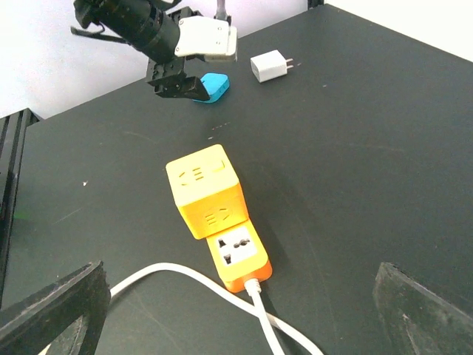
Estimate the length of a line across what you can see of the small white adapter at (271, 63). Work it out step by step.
Real size ≈ 4.8 cm
Opposite edges: (268, 52), (276, 77)
Apparent size = √((276 - 268)² + (77 - 52)²) = 26 px
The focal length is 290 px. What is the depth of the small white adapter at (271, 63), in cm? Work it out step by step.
Depth = focal length × real size / apparent size = 290 × 4.8 / 26 = 53.5 cm
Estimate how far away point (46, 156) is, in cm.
50.1
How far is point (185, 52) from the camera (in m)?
0.369
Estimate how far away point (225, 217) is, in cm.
27.9
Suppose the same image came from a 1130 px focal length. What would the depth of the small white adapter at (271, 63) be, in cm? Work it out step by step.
Depth = focal length × real size / apparent size = 1130 × 4.8 / 26 = 208.6 cm
